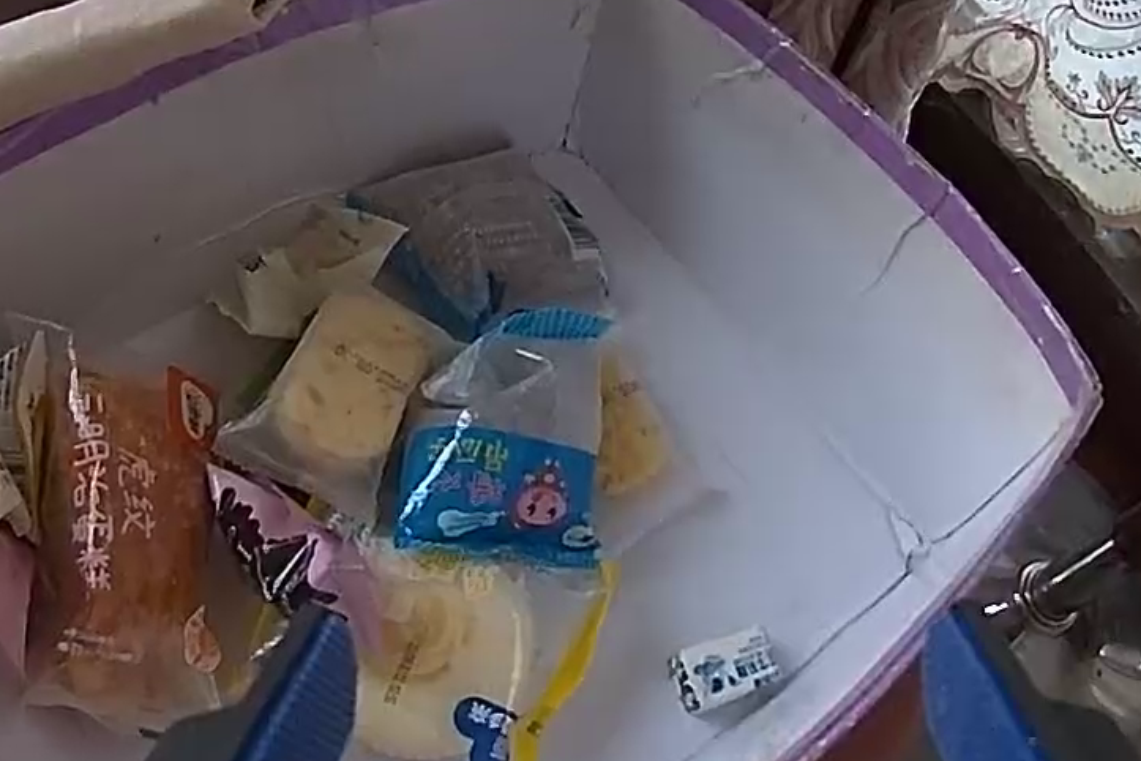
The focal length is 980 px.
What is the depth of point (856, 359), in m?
0.36
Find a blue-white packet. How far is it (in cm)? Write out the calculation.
Pixel: (502, 436)
Edge pixels: (495, 558), (507, 315)
Apparent size = √((507 - 495)² + (558 - 315)²) = 243 px
Actual size ≈ 7.7 cm
Distance = focal length · actual size / apparent size = 980 · 7.7 / 243 = 31.1 cm
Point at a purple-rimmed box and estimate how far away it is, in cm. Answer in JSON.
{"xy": [870, 386], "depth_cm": 35.5}
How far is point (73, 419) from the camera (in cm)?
23.6
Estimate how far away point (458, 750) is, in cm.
26.6
